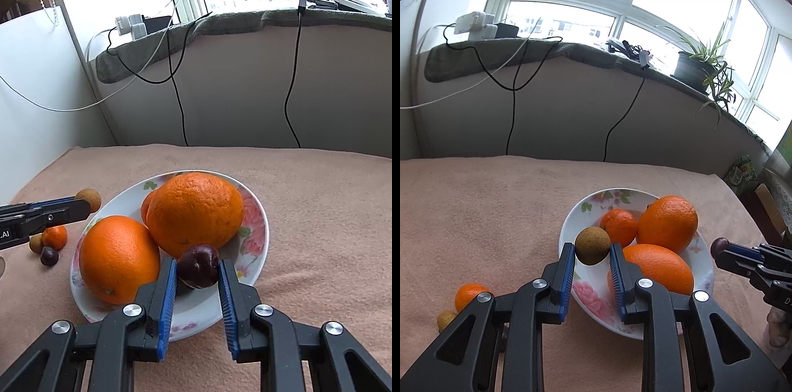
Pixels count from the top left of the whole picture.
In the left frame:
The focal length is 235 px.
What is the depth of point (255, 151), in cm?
30.7
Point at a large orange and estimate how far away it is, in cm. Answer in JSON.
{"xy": [195, 213], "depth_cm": 15.2}
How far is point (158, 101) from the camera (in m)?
0.485
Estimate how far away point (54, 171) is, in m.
0.454
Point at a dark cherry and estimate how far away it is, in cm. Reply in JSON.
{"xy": [199, 265], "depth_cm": 11.4}
